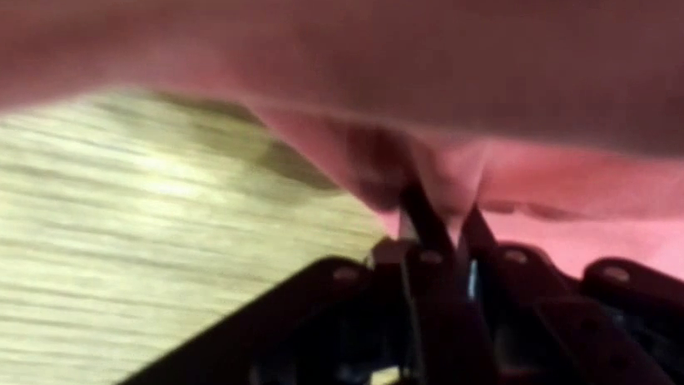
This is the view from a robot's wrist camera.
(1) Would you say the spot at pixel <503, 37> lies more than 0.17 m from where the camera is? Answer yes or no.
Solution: no
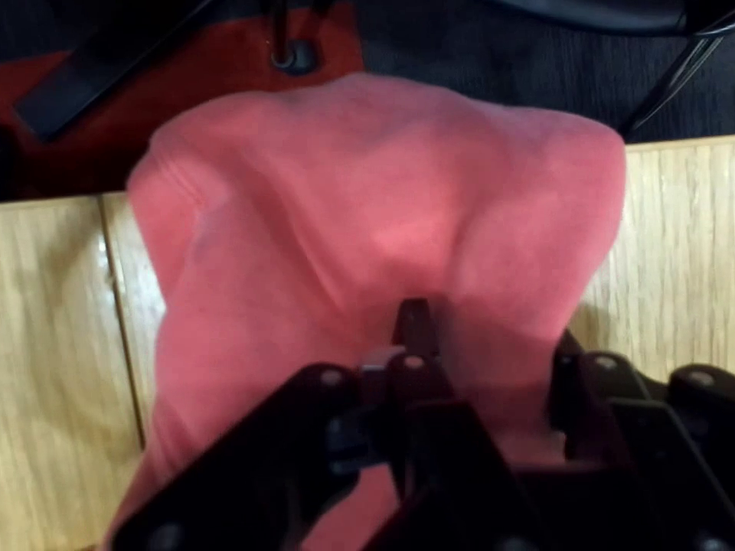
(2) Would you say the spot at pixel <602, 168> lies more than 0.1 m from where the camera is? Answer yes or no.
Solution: yes
